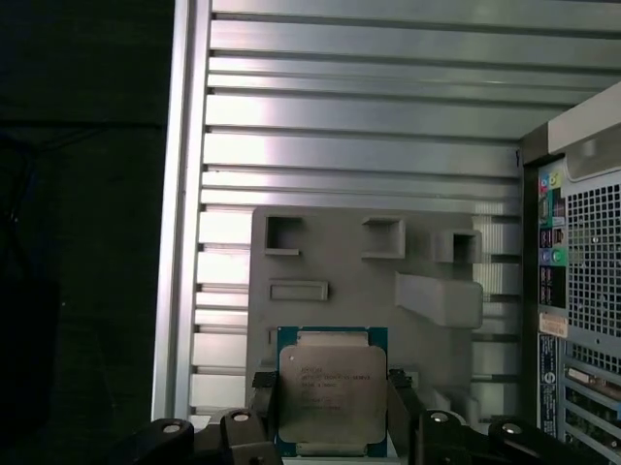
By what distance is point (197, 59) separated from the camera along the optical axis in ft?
1.286

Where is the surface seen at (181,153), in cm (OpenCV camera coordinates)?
(-12.8, -8.4, 38.8)

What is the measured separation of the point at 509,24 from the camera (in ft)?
1.308

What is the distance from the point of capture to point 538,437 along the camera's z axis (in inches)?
3.98

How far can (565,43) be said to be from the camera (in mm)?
398

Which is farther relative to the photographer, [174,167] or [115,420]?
[115,420]

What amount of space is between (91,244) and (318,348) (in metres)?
1.242

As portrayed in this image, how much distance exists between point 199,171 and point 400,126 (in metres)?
0.208

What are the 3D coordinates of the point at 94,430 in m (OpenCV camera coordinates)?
(-0.656, 0.596, 1.168)

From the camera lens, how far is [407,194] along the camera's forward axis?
0.389 meters

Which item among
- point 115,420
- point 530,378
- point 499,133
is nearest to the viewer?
point 530,378

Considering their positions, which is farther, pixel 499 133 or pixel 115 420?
pixel 115 420

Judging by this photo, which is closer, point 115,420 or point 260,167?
point 260,167

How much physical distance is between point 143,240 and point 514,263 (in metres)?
1.085

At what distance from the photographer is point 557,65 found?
1.303 ft

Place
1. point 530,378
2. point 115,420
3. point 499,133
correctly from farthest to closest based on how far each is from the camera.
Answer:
point 115,420, point 499,133, point 530,378

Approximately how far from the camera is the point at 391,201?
0.388m

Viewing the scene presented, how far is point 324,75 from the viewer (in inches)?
15.49

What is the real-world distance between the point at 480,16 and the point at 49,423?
1.474 metres

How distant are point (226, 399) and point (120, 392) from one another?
996mm

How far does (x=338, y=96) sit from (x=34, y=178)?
47.33 inches

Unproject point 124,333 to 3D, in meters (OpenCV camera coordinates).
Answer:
(-0.568, 0.301, 1.182)

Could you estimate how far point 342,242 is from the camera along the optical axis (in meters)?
0.378
